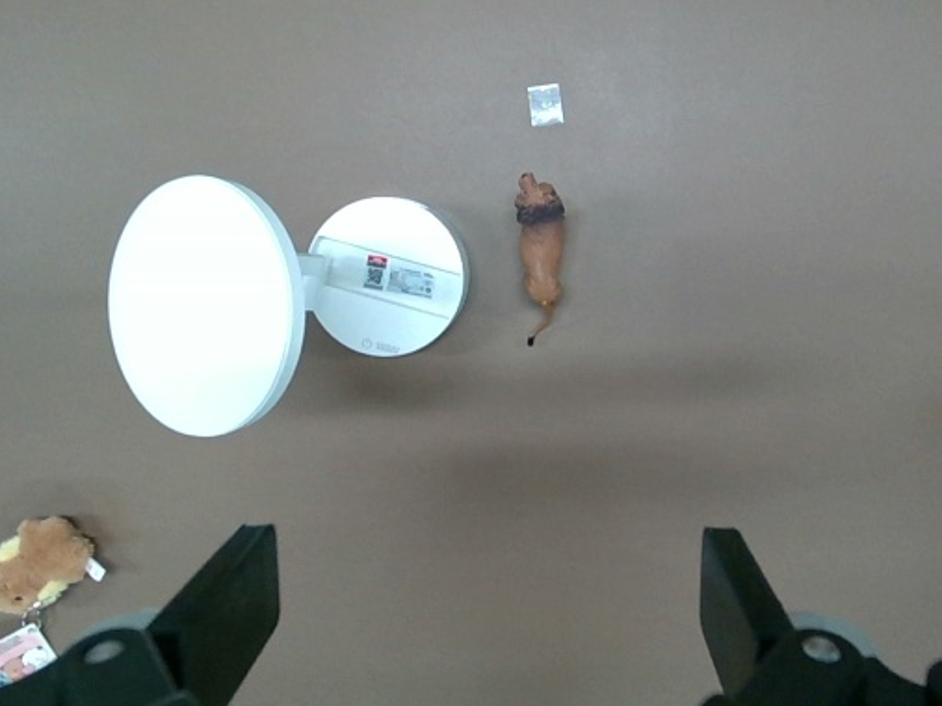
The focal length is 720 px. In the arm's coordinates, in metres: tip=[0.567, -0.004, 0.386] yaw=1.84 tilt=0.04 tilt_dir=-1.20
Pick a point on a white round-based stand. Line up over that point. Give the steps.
White round-based stand: at (216, 290)
Where the gripper would land: (544, 306)
Gap right in the image ≈ -0.137 m
Gap up in the image ≈ 0.043 m
Image right, in the arm's axes = (cos(yaw), sin(yaw)) = (cos(1.84), sin(1.84)) = (-0.266, 0.964)
Image up, in the arm's axes = (-sin(yaw), cos(yaw)) = (-0.964, -0.266)
Move = gap right × image right + gap up × image up = -0.137 × (-0.266, 0.964) + 0.043 × (-0.964, -0.266) = (-0.005, -0.144) m
New position = tip + move = (0.567, -0.004) + (-0.005, -0.144) = (0.562, -0.148) m
Distance to move = √((-0.005)² + (-0.144)²) = 0.144 m
Lined up before moving (within 0.02 m)? 0.144 ≥ 0.02, so no
